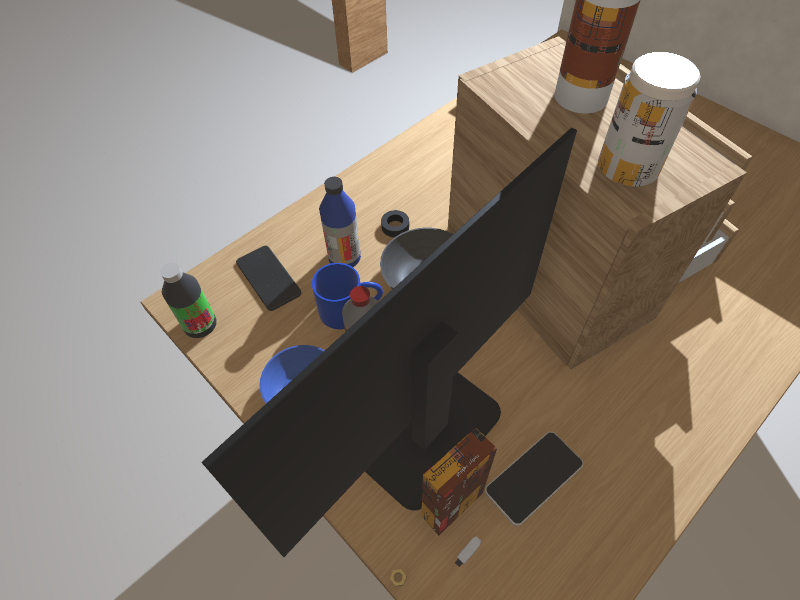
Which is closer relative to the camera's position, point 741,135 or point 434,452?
point 434,452

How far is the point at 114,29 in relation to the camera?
3240mm

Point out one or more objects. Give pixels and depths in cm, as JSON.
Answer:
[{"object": "plug", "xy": [468, 551], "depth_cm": 80.2}, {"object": "phone", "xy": [268, 278], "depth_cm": 107.9}]

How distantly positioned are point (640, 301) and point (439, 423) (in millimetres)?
363

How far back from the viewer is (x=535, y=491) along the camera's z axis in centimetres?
84.6

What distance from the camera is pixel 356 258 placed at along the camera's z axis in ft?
3.579

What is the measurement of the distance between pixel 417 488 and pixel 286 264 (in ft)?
1.612

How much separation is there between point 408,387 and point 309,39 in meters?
2.885

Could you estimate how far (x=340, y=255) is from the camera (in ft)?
3.490

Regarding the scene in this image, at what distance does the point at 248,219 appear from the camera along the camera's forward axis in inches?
94.40

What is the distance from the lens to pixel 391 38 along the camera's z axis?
3136 millimetres

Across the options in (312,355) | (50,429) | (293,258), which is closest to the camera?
(312,355)

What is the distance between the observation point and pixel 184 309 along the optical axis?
3.101 ft

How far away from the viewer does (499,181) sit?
2.947 ft

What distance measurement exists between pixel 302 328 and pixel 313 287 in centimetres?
9.4

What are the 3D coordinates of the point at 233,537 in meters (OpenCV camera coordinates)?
(-0.481, 0.686, 1.684)

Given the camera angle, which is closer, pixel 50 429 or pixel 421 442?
pixel 421 442

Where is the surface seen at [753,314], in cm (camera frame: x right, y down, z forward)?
(62.0, 2.5, 102.3)
